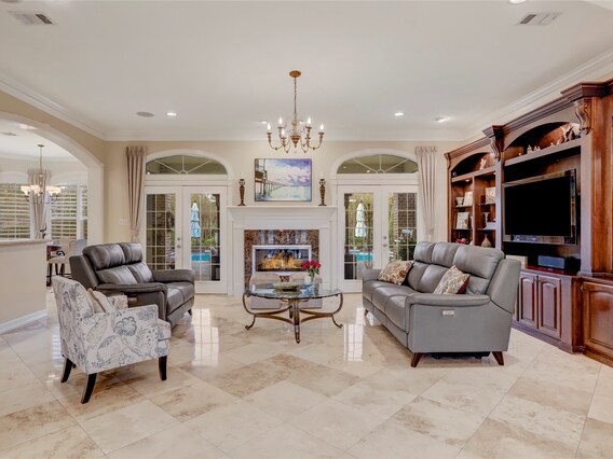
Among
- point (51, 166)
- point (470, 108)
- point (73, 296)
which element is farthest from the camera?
point (51, 166)

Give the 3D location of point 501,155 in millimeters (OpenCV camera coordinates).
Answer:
(2635, -1003, 4970)

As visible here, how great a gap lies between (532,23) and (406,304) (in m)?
2.65

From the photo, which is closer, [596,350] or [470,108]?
[596,350]

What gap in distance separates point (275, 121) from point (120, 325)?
4.17m

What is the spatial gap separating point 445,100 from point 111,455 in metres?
5.24

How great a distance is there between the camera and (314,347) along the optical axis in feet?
12.0

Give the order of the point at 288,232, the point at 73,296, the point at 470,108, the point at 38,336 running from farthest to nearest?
the point at 288,232, the point at 470,108, the point at 38,336, the point at 73,296

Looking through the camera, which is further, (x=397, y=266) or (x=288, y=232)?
(x=288, y=232)

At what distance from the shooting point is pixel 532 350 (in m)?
3.69

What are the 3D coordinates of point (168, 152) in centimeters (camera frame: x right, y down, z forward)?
(-253, -142, 649)

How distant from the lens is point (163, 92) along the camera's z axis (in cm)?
454

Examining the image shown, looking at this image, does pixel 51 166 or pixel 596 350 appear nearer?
pixel 596 350

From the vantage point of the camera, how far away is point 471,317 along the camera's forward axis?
3.19m

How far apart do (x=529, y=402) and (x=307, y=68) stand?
3.62m

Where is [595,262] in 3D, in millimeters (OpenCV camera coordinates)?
(2737, 313, 3518)

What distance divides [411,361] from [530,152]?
3.17 m

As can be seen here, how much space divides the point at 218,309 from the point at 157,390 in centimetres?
265

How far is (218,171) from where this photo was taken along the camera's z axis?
658 cm

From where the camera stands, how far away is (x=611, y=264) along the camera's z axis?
3491 millimetres

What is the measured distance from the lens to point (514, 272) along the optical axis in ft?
10.6

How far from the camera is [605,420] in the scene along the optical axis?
2374 millimetres

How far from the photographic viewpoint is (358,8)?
2.86 meters
